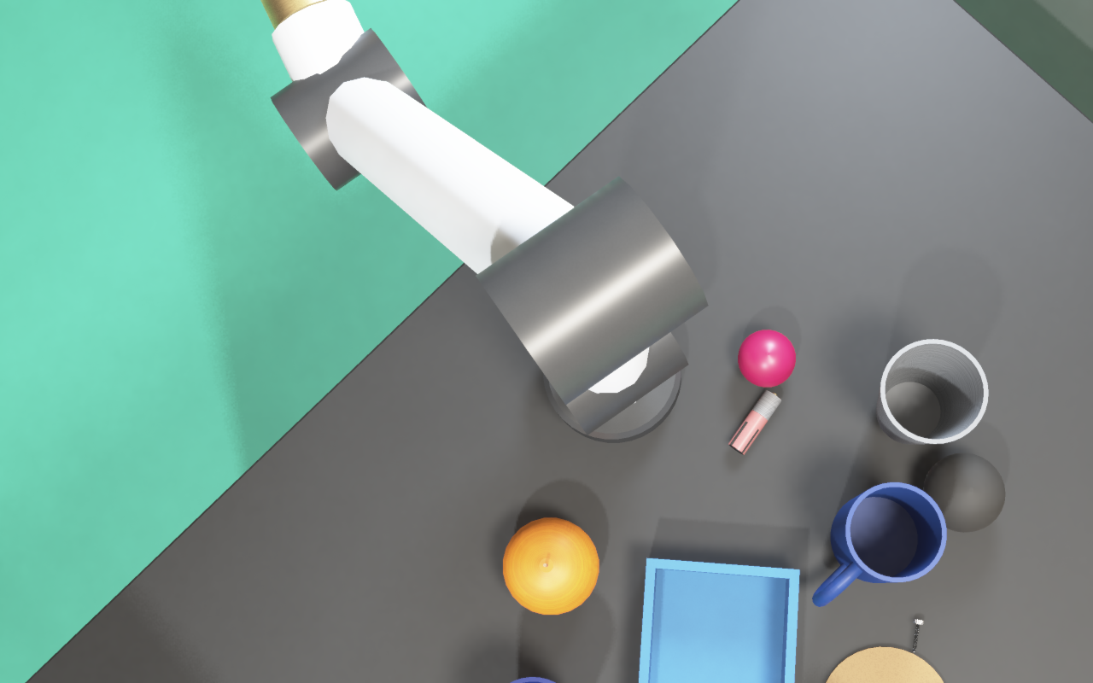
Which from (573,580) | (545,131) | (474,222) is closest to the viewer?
(474,222)

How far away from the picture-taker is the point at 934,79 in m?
1.108

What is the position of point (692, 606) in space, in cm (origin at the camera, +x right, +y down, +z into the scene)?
(10.7, 19.6, 105.6)

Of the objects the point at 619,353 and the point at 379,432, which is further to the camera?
the point at 379,432

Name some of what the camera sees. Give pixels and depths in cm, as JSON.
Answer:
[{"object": "ball", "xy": [766, 358], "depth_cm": 104.2}, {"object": "mug", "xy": [884, 539], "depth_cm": 104.9}]

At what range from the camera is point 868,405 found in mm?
1071

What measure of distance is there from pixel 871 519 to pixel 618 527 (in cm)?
18.6

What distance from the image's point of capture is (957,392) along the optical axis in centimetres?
101.3

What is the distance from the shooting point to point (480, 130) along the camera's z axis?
81.02 inches

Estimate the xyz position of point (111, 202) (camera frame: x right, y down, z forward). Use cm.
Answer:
(-63.7, -20.3, 209.7)

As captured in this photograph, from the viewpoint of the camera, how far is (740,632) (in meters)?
1.049

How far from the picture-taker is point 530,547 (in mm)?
1017

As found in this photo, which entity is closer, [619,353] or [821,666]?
[619,353]

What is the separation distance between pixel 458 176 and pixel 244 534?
434mm

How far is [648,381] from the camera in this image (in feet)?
3.165

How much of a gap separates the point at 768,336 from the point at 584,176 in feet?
0.649

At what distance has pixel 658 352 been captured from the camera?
95.4 centimetres

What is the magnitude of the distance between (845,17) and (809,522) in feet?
1.297
